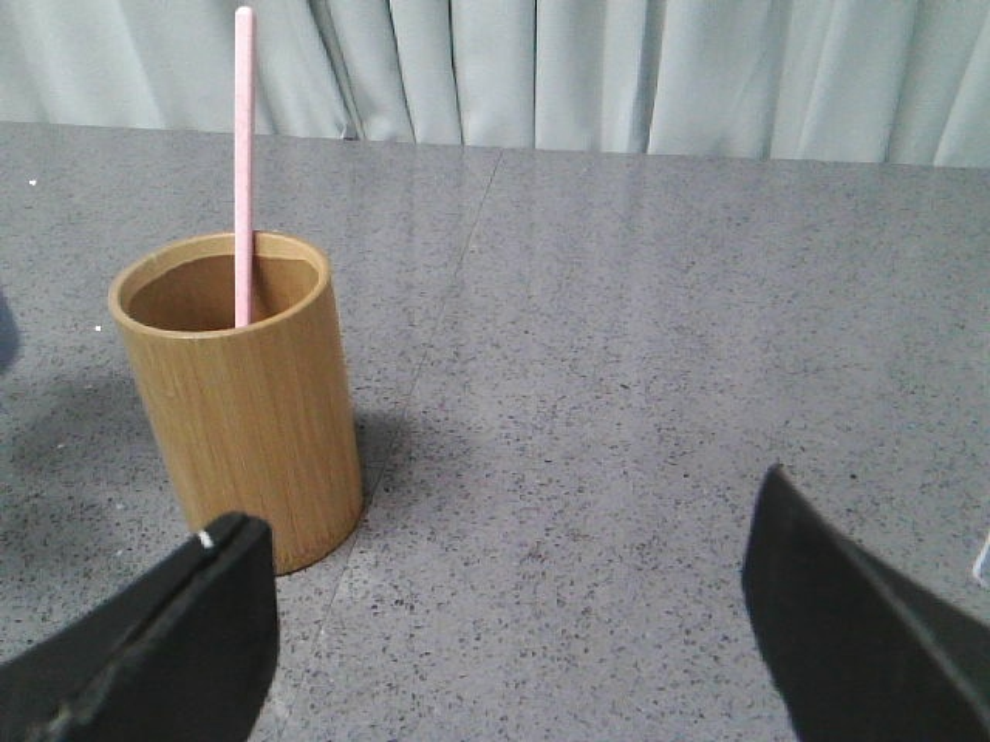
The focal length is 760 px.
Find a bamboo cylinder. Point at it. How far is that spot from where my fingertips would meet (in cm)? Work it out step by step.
Where the fingertips would meet: at (509, 562), depth ≈ 11.7 cm
Bamboo cylinder: at (245, 402), depth ≈ 28.3 cm
Ahead = object depth − fingertip depth = 28.3 − 11.7 = 16.6 cm
Right of the fingertips ≈ -9.4 cm
Down from the fingertips ≈ -1.4 cm
Distance = √(ahead² + right² + down²) = √(16.6² + (-9.4)² + (-1.4)²) = 19.1 cm
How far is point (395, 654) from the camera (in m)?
0.31
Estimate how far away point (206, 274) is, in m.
0.33
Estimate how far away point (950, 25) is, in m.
0.64
